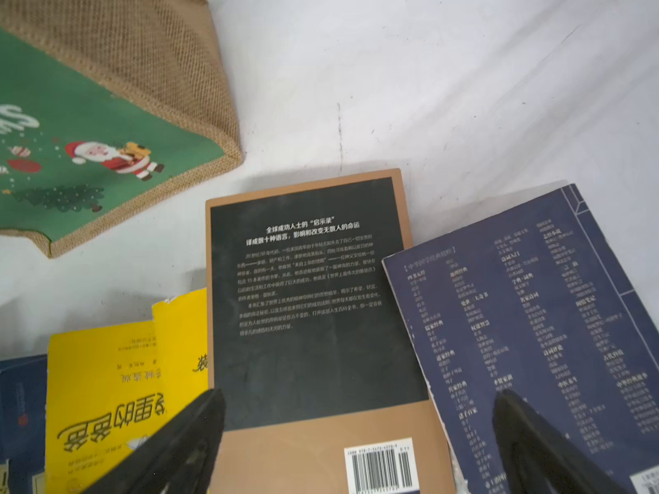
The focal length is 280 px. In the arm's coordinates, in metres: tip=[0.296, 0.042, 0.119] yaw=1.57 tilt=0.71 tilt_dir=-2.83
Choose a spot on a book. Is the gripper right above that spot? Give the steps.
Book: pixel (524, 313)
Going straight down, the gripper lands at: (393, 360)
Gap right in the image ≈ 0.080 m
Gap up in the image ≈ 0.028 m
Image right, in the arm's axes = (cos(yaw), sin(yaw)) = (cos(1.57), sin(1.57)) = (0.001, 1.000)
Image up, in the arm's axes = (-sin(yaw), cos(yaw)) = (-1.000, 0.001)
Move = gap right × image right + gap up × image up = 0.080 × (0.001, 1.000) + 0.028 × (-1.000, 0.001) = (-0.028, 0.080) m
Goal = tip + move = (0.296, 0.042) + (-0.028, 0.080) = (0.268, 0.122) m
Length of the move = √((-0.028)² + 0.080²) = 0.085 m
Lined up (within 0.02 m)? 0.085 ≥ 0.02, so no
